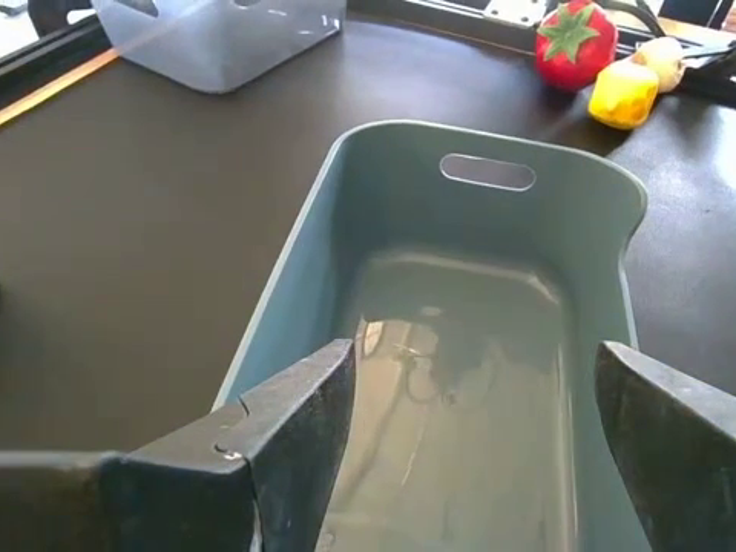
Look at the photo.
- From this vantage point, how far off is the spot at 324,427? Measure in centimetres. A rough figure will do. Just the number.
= 9
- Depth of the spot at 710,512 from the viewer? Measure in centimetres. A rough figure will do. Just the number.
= 6
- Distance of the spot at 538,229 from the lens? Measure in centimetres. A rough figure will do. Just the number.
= 26
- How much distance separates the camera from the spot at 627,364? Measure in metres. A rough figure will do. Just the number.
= 0.09
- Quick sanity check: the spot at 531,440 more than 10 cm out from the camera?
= yes
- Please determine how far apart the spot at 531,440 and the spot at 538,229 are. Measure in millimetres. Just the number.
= 108
